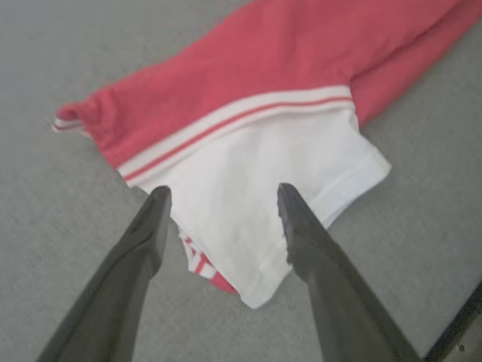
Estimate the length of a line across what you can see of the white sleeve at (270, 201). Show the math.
Real span: about 13.8 cm
Edges: (186, 253), (368, 141)
Apparent span = sqrt((368 - 186)^2 + (253 - 141)^2) = 214 px
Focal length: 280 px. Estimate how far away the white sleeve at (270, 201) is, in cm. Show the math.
Depth = focal length * real span / apparent span = 280 * 13.8 / 214 = 18.1 cm
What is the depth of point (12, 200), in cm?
19.3
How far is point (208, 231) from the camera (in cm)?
17.0
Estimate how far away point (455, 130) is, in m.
0.21
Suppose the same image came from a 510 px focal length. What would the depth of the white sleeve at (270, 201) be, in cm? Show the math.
Depth = focal length * real span / apparent span = 510 * 13.8 / 214 = 32.9 cm
